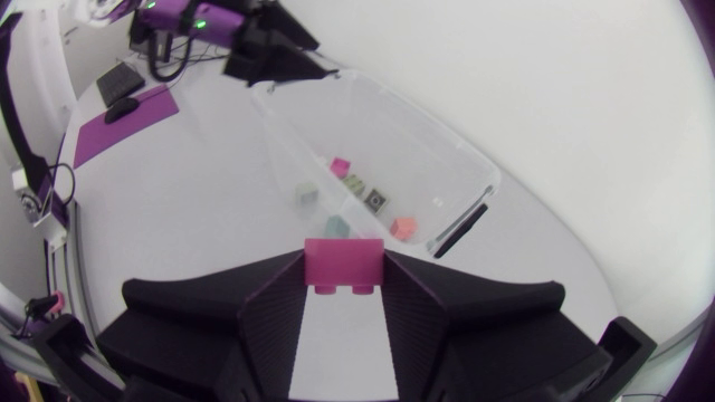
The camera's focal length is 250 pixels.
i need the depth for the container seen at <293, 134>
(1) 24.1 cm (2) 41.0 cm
1
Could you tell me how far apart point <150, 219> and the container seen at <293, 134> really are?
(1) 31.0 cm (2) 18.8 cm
1
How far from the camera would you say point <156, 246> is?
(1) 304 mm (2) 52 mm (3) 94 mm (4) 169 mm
1
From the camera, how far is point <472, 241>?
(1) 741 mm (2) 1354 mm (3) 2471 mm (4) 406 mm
4
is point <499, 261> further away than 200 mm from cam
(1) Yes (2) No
1
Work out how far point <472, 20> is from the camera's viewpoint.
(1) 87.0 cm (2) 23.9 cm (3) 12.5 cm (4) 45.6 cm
4
